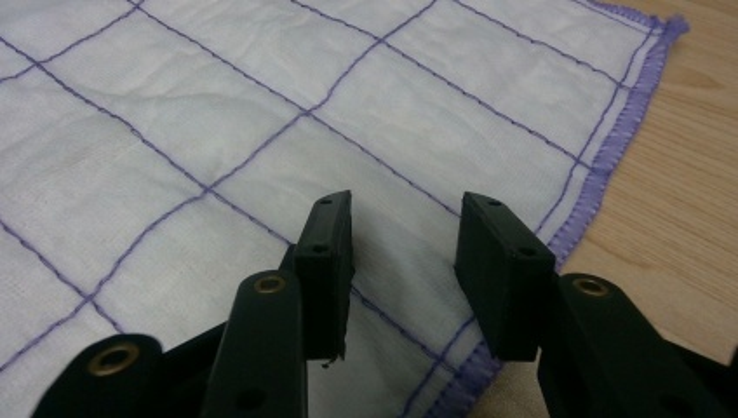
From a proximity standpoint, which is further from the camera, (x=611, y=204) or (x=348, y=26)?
(x=348, y=26)

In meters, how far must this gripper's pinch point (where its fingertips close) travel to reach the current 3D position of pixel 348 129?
0.046

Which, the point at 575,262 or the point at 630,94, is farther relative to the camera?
the point at 630,94

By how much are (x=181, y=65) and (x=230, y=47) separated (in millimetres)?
21

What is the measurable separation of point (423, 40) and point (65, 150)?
5.66 inches

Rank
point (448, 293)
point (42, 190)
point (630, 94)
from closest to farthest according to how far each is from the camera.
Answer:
point (448, 293)
point (42, 190)
point (630, 94)

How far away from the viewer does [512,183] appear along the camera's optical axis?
0.420 ft

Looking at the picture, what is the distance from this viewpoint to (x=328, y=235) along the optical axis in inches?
2.98

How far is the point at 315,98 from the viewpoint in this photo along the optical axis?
5.70 inches

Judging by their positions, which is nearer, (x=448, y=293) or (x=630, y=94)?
(x=448, y=293)

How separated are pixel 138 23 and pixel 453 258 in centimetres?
16.8

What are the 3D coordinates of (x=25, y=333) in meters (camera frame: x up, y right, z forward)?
(-0.034, -0.094, 0.103)

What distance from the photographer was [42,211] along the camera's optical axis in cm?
12.0

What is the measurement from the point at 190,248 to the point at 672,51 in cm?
20.7

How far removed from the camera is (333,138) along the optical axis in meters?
0.135

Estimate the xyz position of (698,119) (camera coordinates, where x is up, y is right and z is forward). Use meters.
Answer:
(0.034, 0.126, 0.143)

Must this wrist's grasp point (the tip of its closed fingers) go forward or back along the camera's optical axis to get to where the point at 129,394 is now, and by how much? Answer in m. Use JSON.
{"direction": "back", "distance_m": 0.065}

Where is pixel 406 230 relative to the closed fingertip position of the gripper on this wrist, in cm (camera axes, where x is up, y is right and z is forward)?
(0.0, 0.3, 0.6)

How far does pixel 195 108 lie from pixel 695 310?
0.578 ft

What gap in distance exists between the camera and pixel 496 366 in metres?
0.100

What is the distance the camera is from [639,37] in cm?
16.5

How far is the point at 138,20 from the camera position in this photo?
16.7cm

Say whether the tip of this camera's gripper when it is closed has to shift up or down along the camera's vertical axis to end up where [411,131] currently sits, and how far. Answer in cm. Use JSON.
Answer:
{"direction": "up", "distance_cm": 3.4}

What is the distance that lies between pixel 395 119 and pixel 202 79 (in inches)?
3.11

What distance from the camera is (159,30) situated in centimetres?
16.4

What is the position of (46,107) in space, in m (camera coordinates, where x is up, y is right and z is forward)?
(0.038, -0.122, 0.142)

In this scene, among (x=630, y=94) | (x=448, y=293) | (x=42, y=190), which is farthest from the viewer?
(x=630, y=94)
